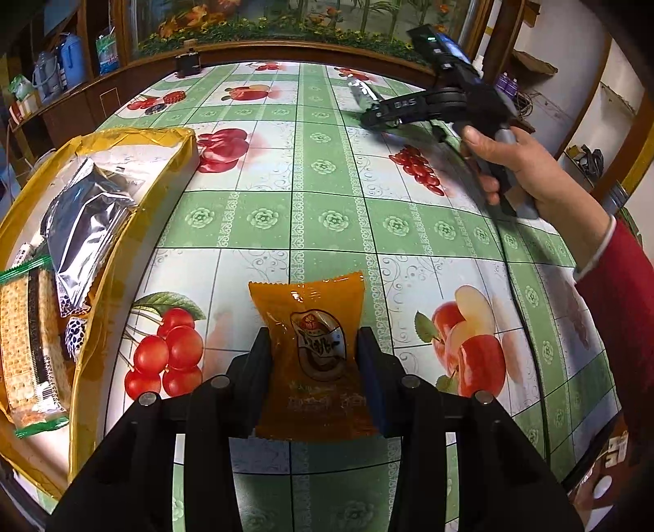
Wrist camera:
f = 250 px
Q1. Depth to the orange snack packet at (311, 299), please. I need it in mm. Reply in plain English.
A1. Around 121 mm.

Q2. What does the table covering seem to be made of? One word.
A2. Plastic

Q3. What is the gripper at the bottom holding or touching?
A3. An orange snack packet, between its jaws.

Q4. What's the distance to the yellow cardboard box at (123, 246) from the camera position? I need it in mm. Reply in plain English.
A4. Estimated at 109 mm.

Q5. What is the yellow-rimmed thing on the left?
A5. It is an open box with packets inside.

